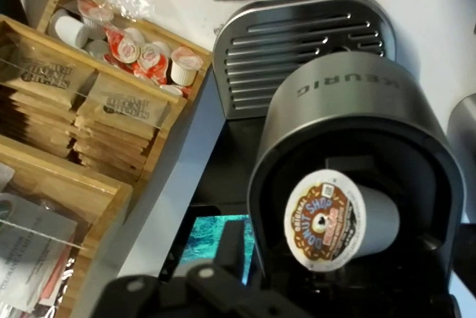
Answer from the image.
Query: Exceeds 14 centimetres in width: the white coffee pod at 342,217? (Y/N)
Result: N.
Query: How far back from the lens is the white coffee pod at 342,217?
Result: It's roughly 19.2 centimetres from the lens.
